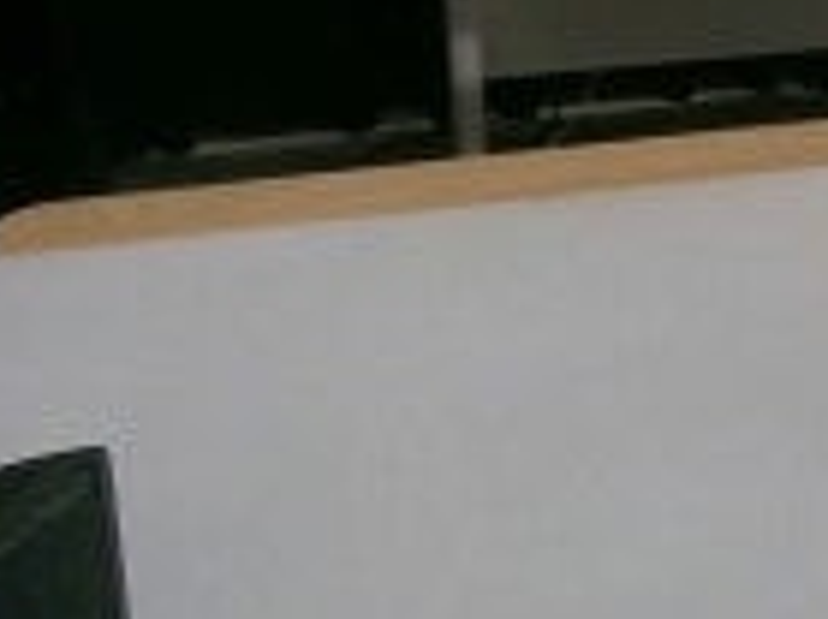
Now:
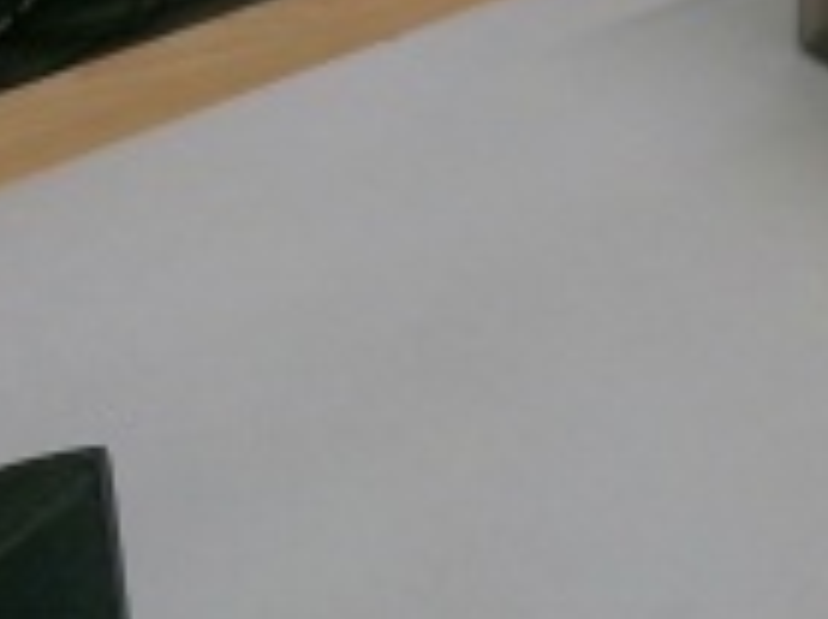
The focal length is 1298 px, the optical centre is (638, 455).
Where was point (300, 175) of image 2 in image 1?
out of view
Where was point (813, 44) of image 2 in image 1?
out of view
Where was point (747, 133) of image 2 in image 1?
out of view
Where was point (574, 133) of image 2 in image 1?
out of view
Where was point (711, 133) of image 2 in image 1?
out of view
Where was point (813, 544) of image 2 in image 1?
out of view
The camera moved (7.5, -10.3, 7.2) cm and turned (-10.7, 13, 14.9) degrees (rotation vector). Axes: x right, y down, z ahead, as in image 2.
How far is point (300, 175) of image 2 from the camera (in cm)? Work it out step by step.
Same point in image 1: out of view, so can't triangulate
Estimated depth ≈ 36.2 cm
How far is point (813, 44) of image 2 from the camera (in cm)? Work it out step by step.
Same point in image 1: out of view, so can't triangulate
Estimated depth ≈ 38.7 cm
